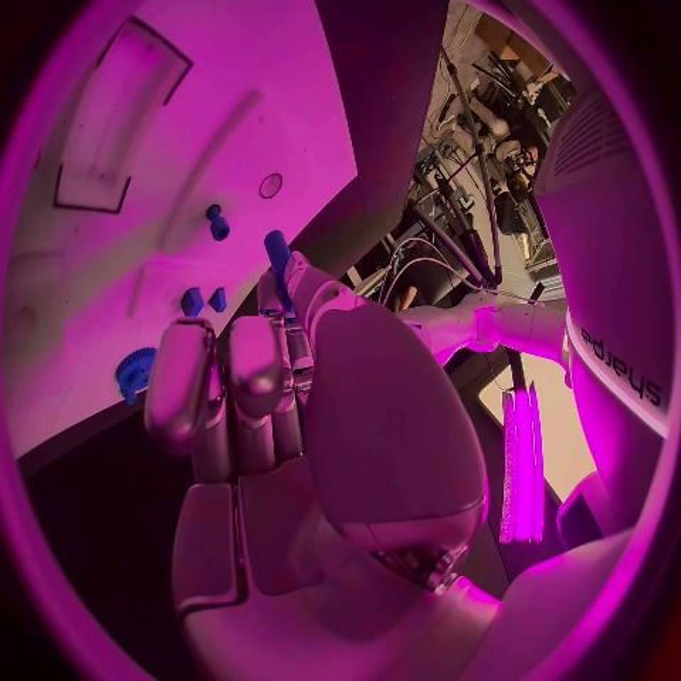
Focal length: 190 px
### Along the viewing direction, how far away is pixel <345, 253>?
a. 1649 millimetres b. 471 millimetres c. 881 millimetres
b

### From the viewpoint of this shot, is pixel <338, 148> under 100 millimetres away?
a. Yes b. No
b

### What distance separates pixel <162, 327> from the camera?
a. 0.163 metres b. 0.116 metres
a

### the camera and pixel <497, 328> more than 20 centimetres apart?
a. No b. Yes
b

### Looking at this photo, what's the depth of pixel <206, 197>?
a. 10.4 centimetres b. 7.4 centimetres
a

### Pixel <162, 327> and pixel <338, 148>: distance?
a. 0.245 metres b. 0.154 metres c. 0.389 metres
a

